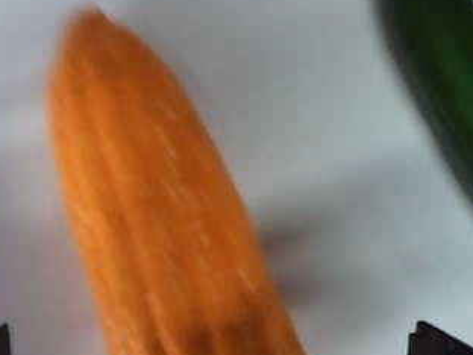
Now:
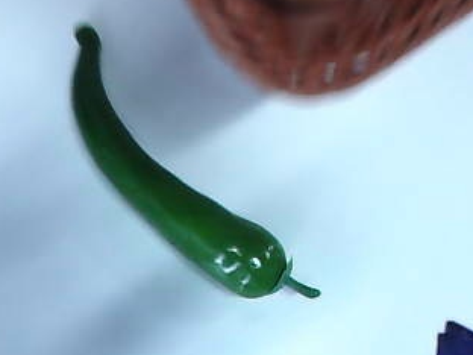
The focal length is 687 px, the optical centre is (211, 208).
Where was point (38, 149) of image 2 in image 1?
[300, 1]
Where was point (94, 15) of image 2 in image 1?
out of view
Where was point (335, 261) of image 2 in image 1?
out of view
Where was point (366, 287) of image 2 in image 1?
out of view
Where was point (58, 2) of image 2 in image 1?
out of view
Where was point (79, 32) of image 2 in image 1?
out of view
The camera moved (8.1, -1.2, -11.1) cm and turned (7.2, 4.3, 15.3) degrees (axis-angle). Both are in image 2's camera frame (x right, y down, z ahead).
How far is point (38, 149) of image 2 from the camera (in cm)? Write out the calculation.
In image 1: (300, 1)
Lens distortion: small
Without the rotation = (300, 1) rotated by (-7.2, -4.3, -15.3) degrees = (202, 83)
Shift in x = 202 - 38 = 164 px
Pixels from centre = 202 - 211 = -9 px
Depth = (focal length * move right - pixels from centre * move ahead) / shift = (687 * 8.1 - (-9) * (-11.1)) / 164 = (5564.7 - 99.9) / 164 = 5464.8 / 164 = 33.3 cm
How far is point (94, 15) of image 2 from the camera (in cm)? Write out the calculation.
In image 1: out of view, so can't triangulate
Depth by eye: about 34.7 cm
